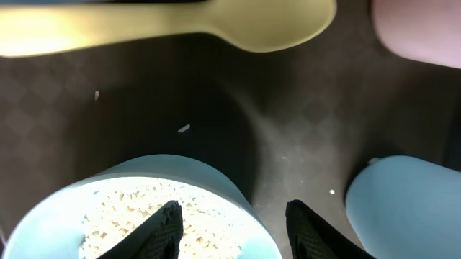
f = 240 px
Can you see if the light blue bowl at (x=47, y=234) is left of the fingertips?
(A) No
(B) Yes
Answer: B
